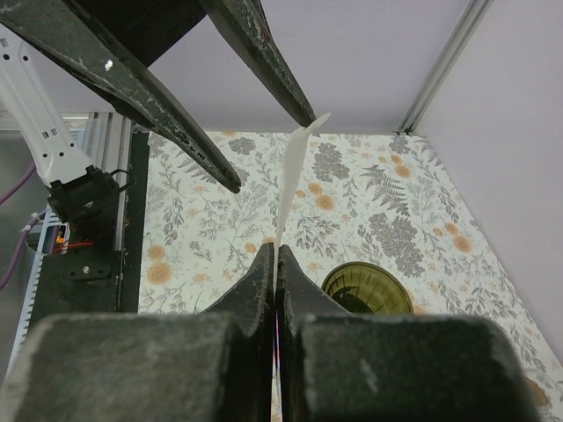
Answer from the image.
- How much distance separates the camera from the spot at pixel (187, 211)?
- 655 millimeters
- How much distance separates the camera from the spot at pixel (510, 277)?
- 696 millimeters
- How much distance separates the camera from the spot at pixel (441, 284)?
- 655 millimeters
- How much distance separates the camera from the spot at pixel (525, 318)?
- 643 millimeters
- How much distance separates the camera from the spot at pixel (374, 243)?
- 685 millimeters
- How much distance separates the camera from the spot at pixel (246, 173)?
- 738 millimeters
